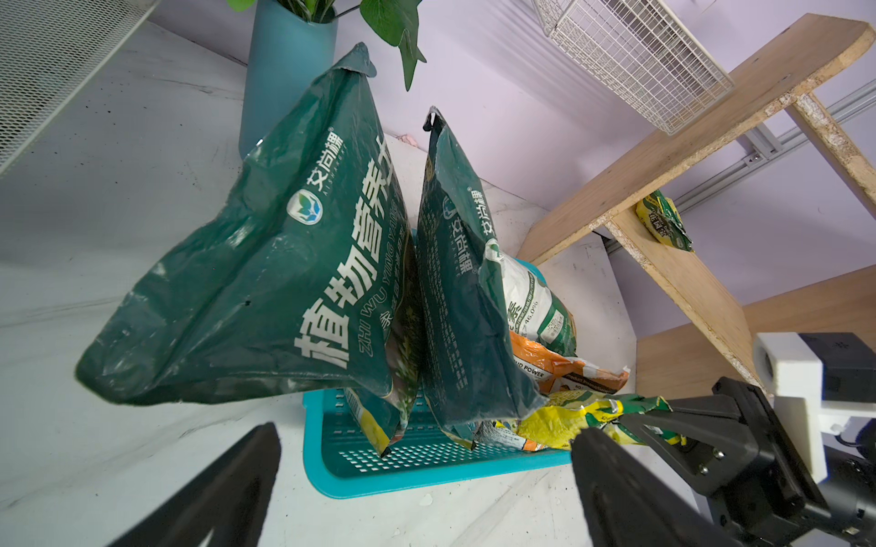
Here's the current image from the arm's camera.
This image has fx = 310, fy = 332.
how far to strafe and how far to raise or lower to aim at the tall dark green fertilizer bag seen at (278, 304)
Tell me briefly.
Approximately 7.1 cm left and 1.2 cm up.
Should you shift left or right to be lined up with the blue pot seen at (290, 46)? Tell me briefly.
I'm going with left.
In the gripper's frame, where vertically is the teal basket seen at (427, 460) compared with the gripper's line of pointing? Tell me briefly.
That's 20.0 cm down, gripper frame.
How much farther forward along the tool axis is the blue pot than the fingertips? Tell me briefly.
Around 29.5 cm forward.
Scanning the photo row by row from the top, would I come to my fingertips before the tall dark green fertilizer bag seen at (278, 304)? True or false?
False.
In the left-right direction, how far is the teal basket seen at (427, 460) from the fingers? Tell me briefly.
Should be 0.6 cm left.
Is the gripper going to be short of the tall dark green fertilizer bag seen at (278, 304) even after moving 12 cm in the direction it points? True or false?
False.
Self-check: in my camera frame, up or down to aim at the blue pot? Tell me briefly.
Go up to aim at the blue pot.
